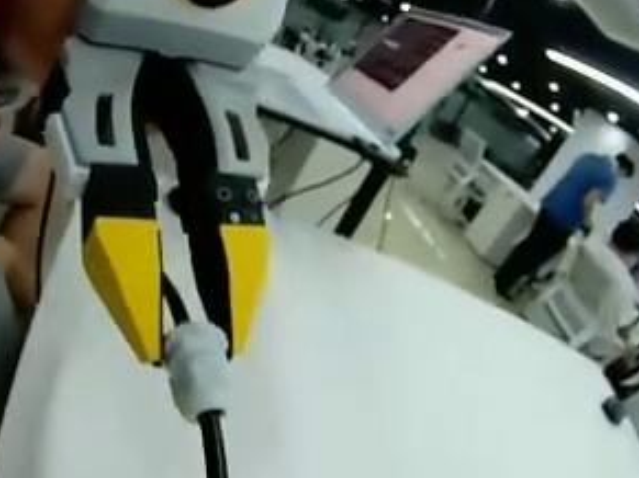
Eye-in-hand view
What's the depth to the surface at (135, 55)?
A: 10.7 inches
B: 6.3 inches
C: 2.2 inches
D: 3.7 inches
B
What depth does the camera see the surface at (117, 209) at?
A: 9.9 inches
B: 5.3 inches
B
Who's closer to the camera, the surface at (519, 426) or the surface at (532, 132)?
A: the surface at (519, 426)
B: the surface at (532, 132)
A
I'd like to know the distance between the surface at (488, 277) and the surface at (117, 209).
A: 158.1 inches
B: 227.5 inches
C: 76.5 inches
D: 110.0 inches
A
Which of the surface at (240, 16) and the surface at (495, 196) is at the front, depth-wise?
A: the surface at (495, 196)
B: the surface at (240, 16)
B
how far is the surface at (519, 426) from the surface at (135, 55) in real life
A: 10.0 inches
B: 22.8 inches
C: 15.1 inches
B
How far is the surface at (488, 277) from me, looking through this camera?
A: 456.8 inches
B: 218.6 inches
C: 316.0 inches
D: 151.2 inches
D
